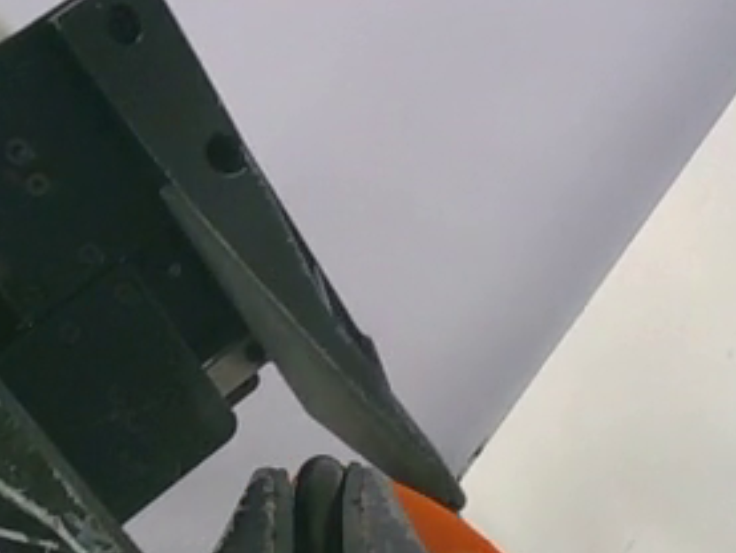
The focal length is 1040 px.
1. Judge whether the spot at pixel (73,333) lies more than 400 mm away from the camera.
no
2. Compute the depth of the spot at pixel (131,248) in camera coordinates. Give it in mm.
219 mm
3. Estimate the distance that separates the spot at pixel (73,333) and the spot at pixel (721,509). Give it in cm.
46.8 cm
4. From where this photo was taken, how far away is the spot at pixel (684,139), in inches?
34.5 in
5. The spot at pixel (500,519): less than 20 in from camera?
no
